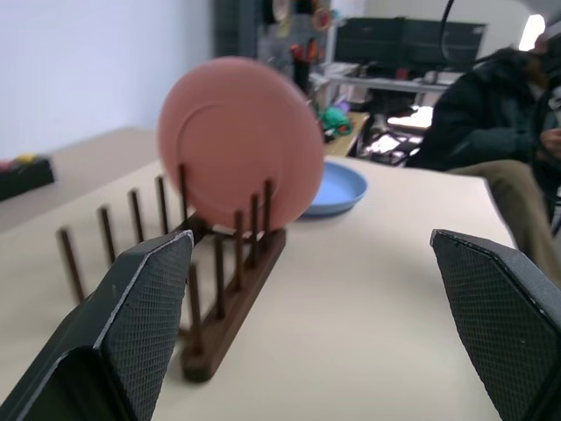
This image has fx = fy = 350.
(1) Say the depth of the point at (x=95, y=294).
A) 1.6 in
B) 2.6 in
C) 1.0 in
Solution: B
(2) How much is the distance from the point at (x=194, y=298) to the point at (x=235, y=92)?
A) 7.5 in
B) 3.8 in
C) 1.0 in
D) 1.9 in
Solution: A
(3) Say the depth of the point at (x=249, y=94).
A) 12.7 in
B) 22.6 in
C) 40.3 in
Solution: A
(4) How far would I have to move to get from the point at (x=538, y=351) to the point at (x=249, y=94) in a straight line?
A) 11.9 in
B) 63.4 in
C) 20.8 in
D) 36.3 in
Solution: A
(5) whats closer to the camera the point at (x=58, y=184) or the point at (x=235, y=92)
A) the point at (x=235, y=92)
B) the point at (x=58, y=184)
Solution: A
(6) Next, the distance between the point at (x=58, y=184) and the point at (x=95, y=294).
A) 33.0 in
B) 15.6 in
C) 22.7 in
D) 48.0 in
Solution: C
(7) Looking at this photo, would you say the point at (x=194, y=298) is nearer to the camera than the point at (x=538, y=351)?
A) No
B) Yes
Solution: A
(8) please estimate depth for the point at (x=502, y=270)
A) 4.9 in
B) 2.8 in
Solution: B
